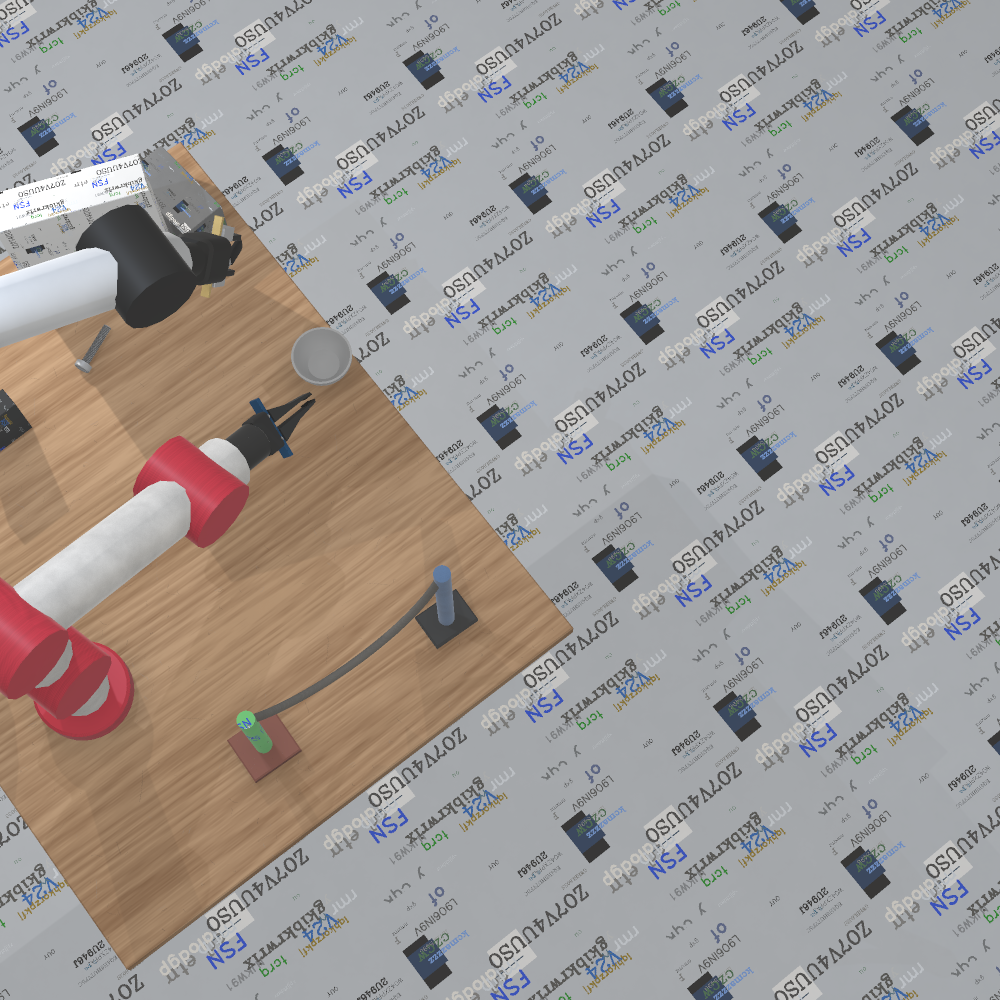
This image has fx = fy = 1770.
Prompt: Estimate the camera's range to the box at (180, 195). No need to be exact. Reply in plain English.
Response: Looks like 2.5 meters.

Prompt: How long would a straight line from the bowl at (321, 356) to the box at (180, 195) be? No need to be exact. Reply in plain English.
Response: They're about 0.3 meters apart.

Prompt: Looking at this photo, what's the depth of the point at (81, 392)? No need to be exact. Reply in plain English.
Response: About 2.5 meters.

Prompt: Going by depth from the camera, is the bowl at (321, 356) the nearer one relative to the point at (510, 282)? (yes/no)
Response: Yes

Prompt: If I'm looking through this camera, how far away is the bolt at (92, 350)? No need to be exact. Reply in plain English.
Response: Around 2.5 meters.

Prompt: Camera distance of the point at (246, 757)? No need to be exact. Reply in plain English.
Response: Close to 2.3 meters.

